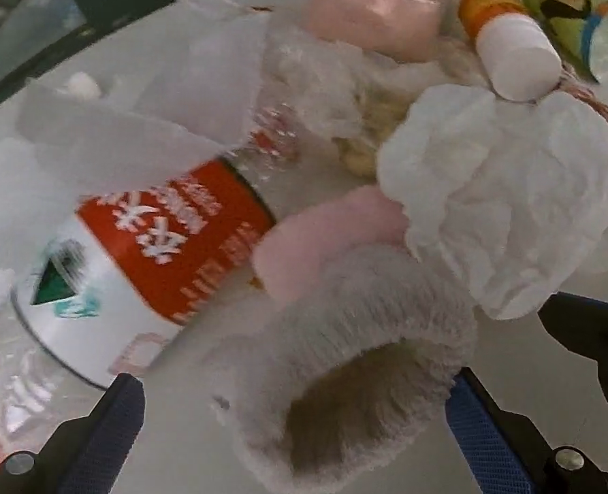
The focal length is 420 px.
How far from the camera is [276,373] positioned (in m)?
0.092

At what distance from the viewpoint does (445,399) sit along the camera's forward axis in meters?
0.105

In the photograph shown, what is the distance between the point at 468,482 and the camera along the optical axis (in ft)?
0.396

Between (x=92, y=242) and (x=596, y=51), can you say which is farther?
(x=596, y=51)

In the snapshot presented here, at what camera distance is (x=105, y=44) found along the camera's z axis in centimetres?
33.3

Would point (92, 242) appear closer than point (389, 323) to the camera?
No

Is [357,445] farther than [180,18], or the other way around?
[180,18]

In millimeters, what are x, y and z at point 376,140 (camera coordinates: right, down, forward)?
(28, -42, 158)

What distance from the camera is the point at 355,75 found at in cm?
16.1

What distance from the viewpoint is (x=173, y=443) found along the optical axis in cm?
15.0

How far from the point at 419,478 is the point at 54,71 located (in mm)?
442

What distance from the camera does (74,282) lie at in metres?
0.120

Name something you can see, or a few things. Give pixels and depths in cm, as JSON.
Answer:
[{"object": "fuzzy sock", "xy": [345, 386], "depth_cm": 10.7}]

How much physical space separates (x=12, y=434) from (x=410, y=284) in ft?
0.571

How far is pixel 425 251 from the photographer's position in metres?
0.119

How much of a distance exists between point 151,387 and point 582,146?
0.634 ft

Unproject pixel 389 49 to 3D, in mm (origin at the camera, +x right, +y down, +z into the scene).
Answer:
(38, -88, 168)

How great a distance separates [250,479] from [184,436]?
0.033 meters
